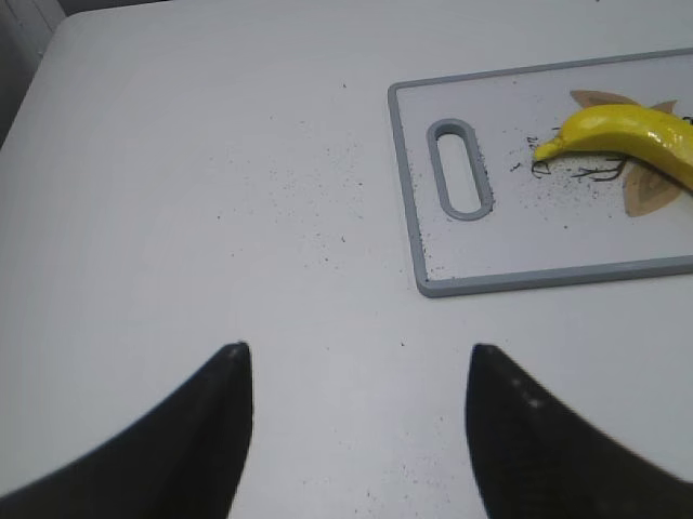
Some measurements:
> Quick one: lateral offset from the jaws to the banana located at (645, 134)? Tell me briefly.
About 216 mm right.
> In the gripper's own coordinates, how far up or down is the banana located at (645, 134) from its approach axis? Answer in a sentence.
That's 9 mm up, gripper frame.
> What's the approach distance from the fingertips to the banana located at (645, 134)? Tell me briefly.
About 302 mm along the axis.
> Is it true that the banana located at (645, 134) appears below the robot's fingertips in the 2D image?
No.
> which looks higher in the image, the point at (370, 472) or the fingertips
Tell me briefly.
The fingertips are higher in the image.
